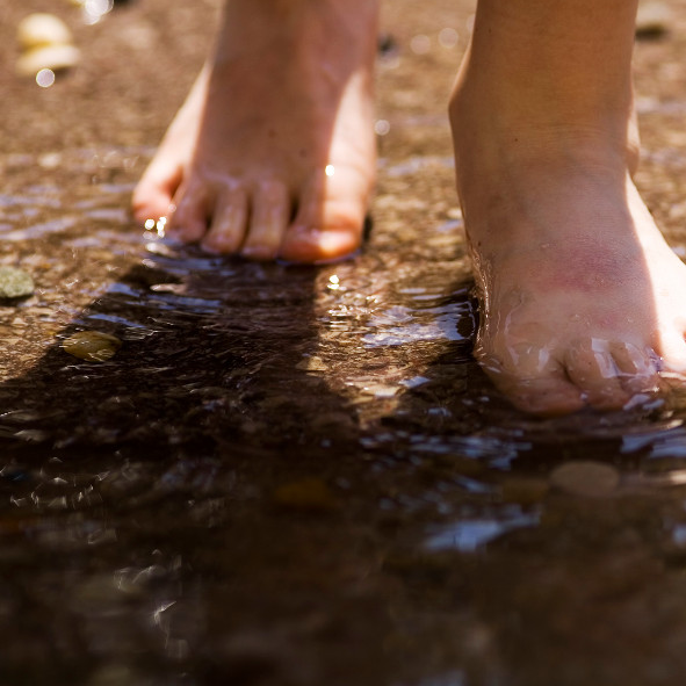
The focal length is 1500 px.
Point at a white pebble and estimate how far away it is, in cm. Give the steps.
Location: (47, 59)
Endpoints: (16, 66), (79, 52)
Apparent size = sqrt((79 - 16)^2 + (66 - 52)^2) = 65 px
True size ≈ 2.8 cm
Depth = focal length * true size / apparent size = 1500 * 2.8 / 65 = 64.6 cm
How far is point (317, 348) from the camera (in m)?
0.425
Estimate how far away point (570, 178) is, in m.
0.446
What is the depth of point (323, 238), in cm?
49.6
